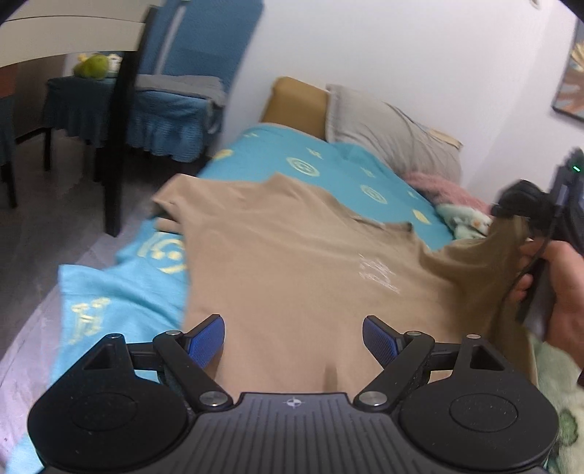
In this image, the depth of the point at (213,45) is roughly 34 in.
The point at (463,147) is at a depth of 44 in.
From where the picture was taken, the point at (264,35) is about 35 in away.
